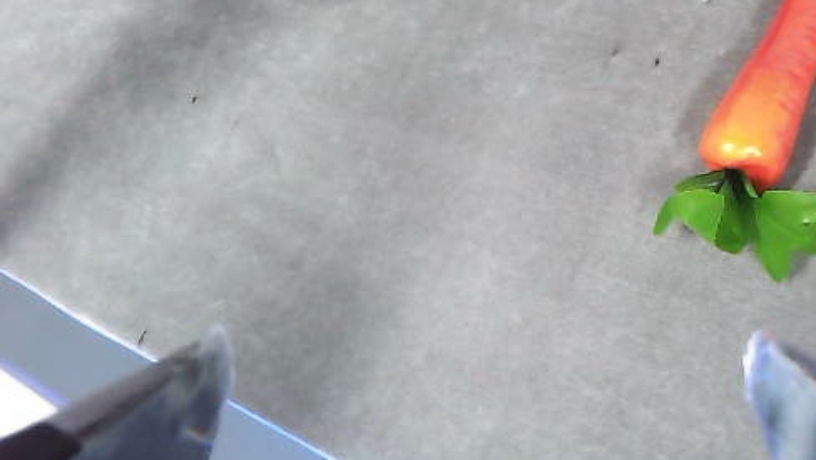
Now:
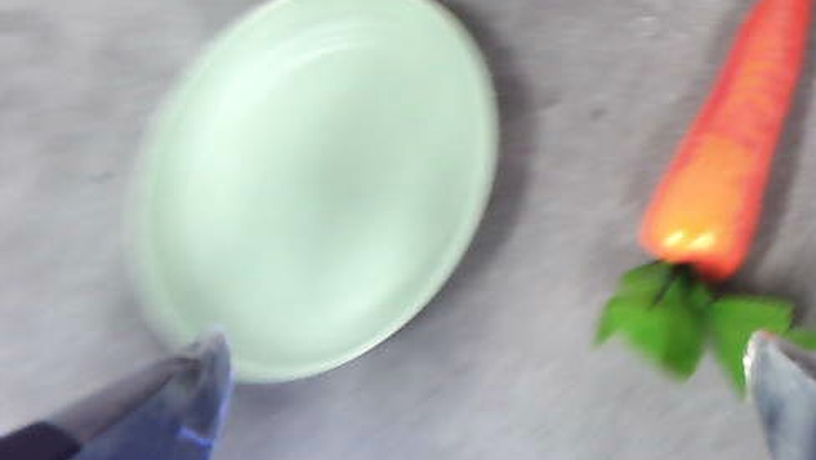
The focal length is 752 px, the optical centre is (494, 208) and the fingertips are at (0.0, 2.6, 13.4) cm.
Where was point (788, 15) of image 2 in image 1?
out of view
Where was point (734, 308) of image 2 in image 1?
[778, 200]
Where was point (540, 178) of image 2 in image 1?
[604, 112]
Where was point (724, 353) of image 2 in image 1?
[764, 247]
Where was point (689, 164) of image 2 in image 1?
[744, 89]
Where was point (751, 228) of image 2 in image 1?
[792, 148]
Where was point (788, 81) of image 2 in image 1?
out of view
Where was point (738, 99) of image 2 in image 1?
[785, 44]
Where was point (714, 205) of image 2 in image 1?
[764, 122]
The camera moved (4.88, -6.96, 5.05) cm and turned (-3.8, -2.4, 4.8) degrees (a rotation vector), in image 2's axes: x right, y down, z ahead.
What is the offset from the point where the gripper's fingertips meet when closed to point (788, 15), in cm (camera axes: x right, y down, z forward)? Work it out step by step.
Same point in image 1: out of view, so can't triangulate
Estimated depth ≈ 30.5 cm
Right of the camera = (x − centre x) × depth ÷ focal length = (788 − 494) × 30.5 ÷ 752 = 11.9 cm
Down from the camera = (y − centre y) × depth ÷ focal length = (15 − 208) × 30.5 ÷ 752 = -7.8 cm
From the fingertips = (right, down, depth) − fingertips = (11.9, -7.8, 30.5) − (0.0, 2.6, 13.4) = (11.9, -10.4, 17.1) cm
Would closing now pinch that exact spot? no
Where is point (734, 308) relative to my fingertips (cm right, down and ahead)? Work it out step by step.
Same point in image 1: (778, 200)
Lens distortion: small
With the camera's turn undone = (778, 200) rotated by (3.8, 2.4, -4.8) degrees = (812, 124)
Shift in y = 124 − 308 = -184 px
Pixels from centre = 124 − 208 = -84 px
Depth = (focal length × move down − pixels from centre × move ahead) ÷ shift = (752 × (-6.96) − (-84) × 5.05) ÷ (-184) = (-5233.92 − (-424.2)) ÷ (-184) = -4809.72 ÷ (-184) = 26.1 cm
Right of the camera = (x − centre x) × depth ÷ focal length = (734 − 494) × 26.1 ÷ 752 = 8.3 cm
Down from the camera = (y − centre y) × depth ÷ focal length = (308 − 208) × 26.1 ÷ 752 = 3.5 cm
From the fingertips = (right, down, depth) − fingertips = (8.3, 3.5, 26.1) − (0.0, 2.6, 13.4) = (8.3, 0.9, 12.7) cm
Would closing now pinch that exact spot? no
